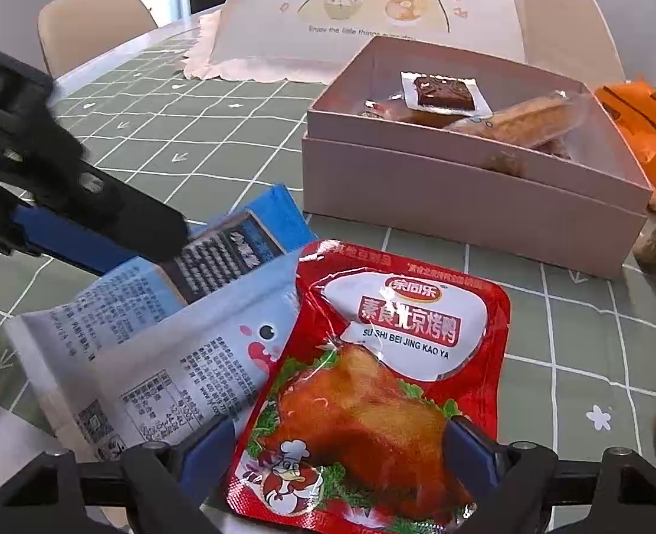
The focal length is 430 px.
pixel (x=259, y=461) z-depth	0.15 m
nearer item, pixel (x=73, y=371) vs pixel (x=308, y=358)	pixel (x=73, y=371)
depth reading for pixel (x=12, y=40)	1.64 m
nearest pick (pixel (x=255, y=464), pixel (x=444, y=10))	pixel (x=255, y=464)
